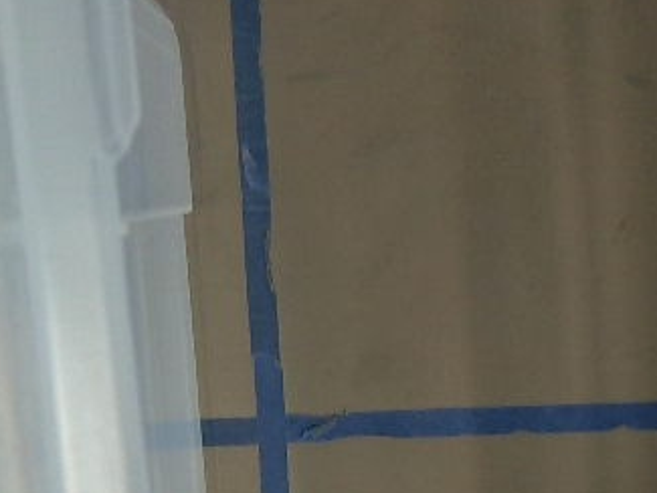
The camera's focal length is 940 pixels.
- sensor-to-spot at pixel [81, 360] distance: 222mm
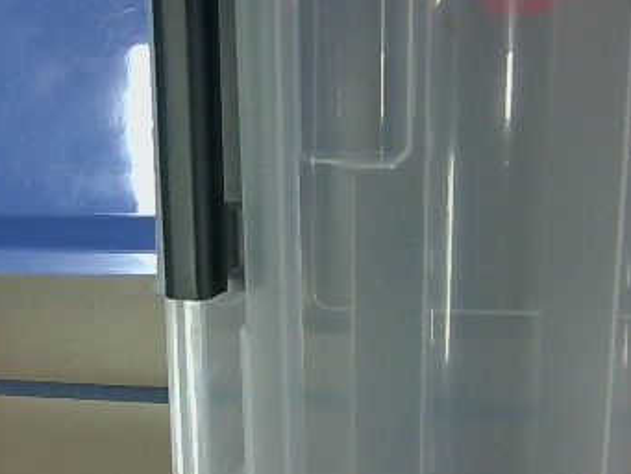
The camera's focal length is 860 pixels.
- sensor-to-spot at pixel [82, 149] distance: 448mm
